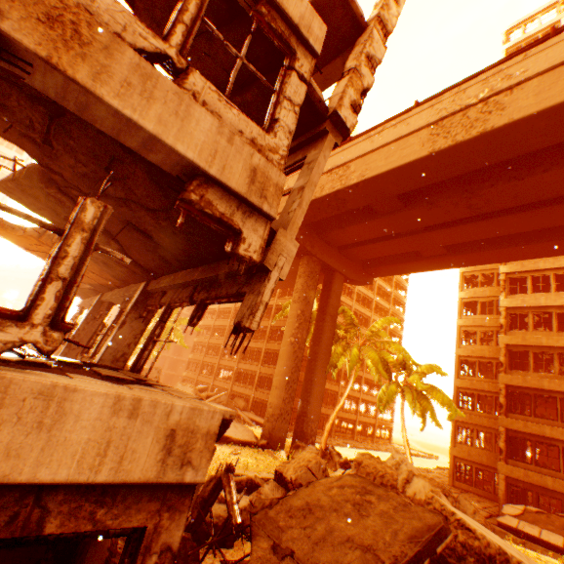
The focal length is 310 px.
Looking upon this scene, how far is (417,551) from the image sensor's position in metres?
4.68

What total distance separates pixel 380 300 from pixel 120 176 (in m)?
49.9

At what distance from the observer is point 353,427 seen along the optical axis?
142 feet

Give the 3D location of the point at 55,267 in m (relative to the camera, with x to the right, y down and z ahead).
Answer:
(-1.82, -0.11, 2.50)

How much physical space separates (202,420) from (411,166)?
15517mm

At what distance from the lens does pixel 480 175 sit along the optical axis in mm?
15717

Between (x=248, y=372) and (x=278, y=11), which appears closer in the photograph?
(x=278, y=11)

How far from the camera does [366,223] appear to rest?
67.5 ft

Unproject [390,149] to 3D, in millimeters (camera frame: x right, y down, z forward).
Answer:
(5484, -6666, 15812)

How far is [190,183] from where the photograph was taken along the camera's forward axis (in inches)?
133

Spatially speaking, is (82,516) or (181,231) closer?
(82,516)

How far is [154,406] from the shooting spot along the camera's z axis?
9.17 ft

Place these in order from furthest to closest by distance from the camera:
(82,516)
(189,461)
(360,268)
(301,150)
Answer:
(360,268) → (301,150) → (189,461) → (82,516)

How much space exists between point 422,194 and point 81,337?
18.0 metres

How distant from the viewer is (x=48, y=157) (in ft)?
15.2

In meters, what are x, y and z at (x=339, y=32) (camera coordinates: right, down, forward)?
(1.31, -5.73, 7.22)

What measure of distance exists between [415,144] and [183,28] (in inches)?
551

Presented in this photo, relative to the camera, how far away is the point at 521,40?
3341 centimetres

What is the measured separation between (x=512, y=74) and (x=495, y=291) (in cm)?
2358

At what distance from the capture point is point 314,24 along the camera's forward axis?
4.95m

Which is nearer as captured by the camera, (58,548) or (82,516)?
(82,516)

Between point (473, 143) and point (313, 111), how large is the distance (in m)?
10.9

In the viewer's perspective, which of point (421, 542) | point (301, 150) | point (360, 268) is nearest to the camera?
point (421, 542)
